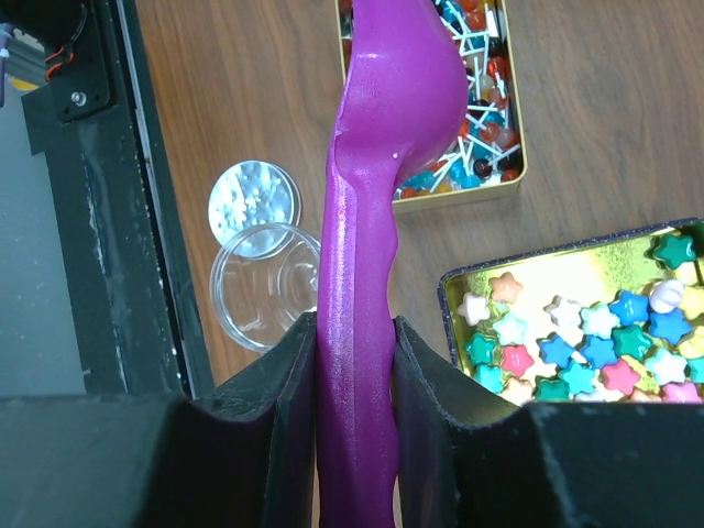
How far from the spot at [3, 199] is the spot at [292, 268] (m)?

roughly 0.350 metres

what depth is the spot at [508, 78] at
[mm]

roughly 307 millimetres

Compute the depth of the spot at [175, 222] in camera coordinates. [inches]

roughly 16.2 inches

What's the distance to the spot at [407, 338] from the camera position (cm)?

roughly 11.8 centimetres

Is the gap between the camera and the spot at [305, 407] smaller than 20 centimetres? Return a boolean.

true

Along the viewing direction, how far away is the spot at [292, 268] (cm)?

roughly 37.6 centimetres

